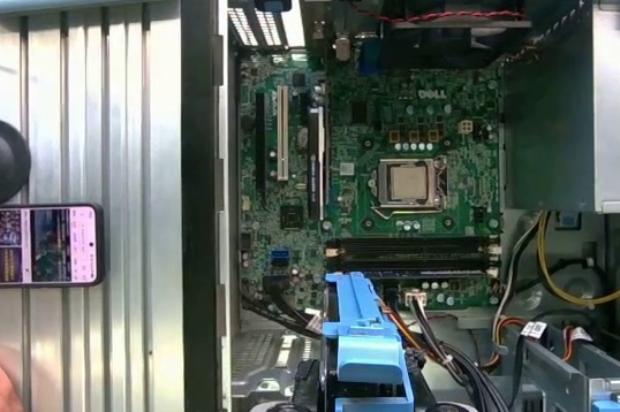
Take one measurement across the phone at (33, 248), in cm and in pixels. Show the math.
Real size ≈ 7.7 cm
Opposite edges: (32, 204), (34, 285)
Size in the image = √((34 − 32)² + (285 − 204)²) = 81 px
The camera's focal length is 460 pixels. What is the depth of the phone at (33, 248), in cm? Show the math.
Depth = focal length × real size ÷ size in the image = 460 × 7.7 ÷ 81 = 43.7 cm
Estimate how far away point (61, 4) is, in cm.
41.7
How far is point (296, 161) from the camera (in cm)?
42.5
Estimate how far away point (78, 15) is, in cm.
44.3
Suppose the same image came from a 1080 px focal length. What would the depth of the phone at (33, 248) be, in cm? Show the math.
Depth = focal length × real size ÷ size in the image = 1080 × 7.7 ÷ 81 = 102.7 cm
